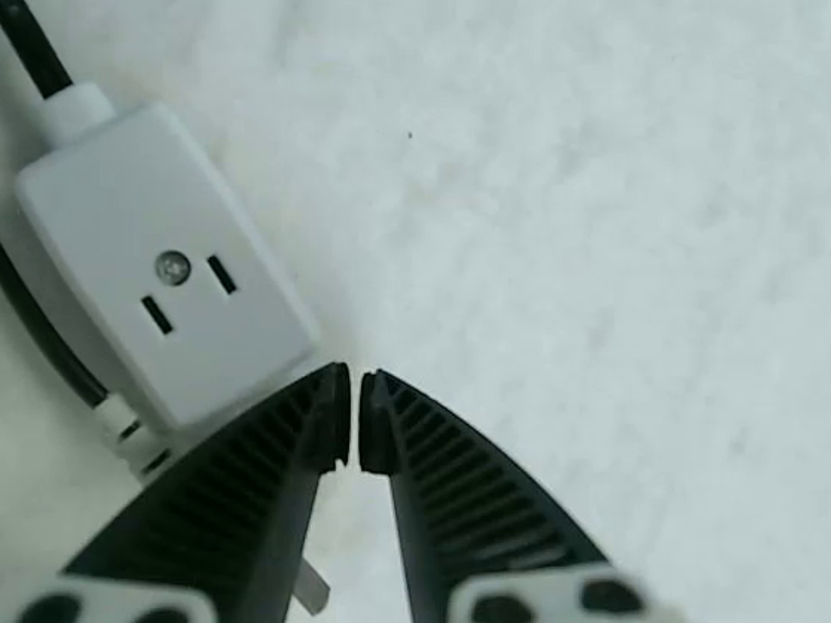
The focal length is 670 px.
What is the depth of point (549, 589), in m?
0.074
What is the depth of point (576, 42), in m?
0.140
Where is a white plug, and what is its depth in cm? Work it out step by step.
Position in the image: (153, 241)
Edge pixels: (53, 97), (257, 392)
Size in pixels = sqrt((257 - 53)^2 + (392 - 97)^2) = 359 px
Actual size: about 6.1 cm
Depth = focal length * actual size / size in pixels = 670 * 6.1 / 359 = 11.4 cm
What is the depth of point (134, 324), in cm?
10.9
